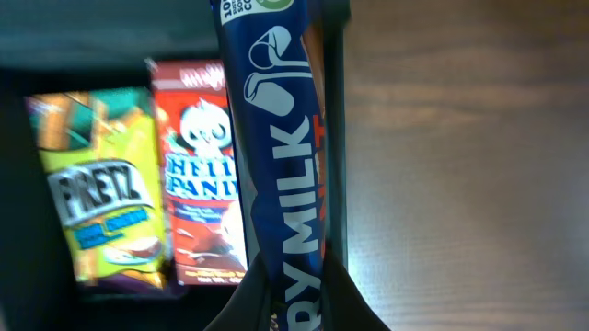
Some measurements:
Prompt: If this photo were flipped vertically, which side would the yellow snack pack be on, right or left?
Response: left

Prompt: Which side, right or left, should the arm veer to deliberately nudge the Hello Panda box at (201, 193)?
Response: left

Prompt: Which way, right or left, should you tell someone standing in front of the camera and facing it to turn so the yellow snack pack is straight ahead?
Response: right

